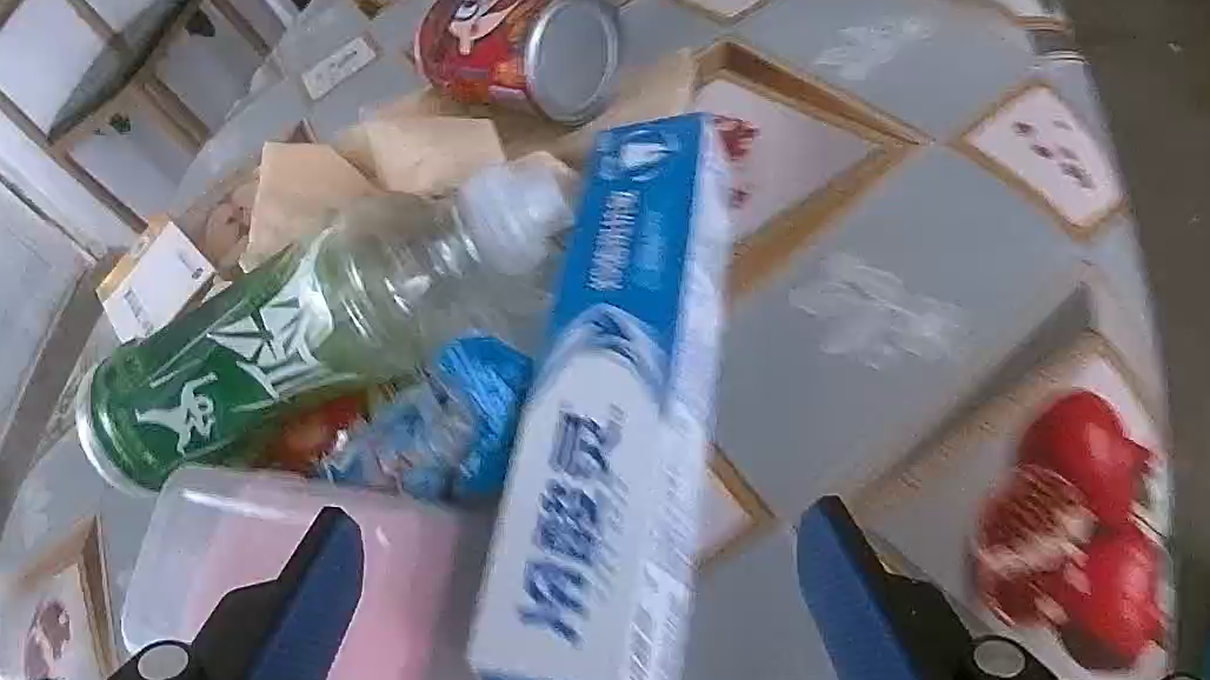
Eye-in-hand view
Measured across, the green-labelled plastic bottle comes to 59 mm.
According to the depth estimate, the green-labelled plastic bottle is 248 mm from the camera.
